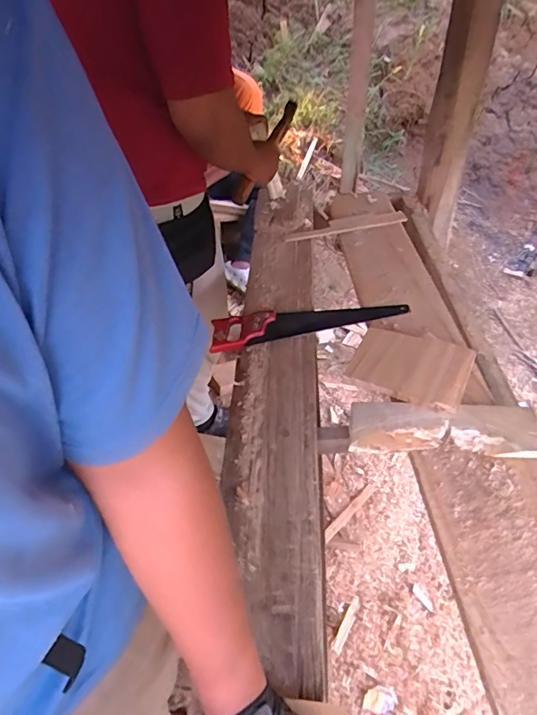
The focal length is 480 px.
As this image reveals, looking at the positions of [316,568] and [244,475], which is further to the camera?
[244,475]

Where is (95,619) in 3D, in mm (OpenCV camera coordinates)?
(-156, 237, 431)

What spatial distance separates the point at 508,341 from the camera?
237.9cm

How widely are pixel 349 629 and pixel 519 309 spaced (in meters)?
2.001

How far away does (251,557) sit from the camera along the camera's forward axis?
65.5 centimetres

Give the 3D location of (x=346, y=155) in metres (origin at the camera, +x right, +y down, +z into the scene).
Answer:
(0.437, -1.134, 2.690)

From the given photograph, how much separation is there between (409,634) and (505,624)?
79.2 cm

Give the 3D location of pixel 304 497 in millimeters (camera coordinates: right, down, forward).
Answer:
(55, 209, 708)

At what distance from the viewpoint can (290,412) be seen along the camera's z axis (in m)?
0.830

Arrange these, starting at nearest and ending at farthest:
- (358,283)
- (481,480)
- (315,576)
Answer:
(315,576) < (481,480) < (358,283)

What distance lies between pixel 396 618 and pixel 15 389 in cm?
130.8

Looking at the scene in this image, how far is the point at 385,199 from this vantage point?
1.304 metres

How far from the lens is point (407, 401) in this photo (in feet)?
2.578

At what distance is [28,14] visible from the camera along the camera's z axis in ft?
0.594

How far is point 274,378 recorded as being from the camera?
0.895 m

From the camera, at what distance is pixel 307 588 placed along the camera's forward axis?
0.617m

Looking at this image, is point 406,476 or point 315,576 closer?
point 315,576

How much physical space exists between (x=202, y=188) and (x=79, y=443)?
83.3 cm

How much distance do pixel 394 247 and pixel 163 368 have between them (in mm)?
961

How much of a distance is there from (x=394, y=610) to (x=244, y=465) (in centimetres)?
80.0

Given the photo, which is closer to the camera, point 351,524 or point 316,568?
point 316,568

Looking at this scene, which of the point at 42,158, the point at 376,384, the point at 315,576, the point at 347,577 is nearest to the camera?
the point at 42,158

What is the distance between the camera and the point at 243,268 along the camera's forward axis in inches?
83.83
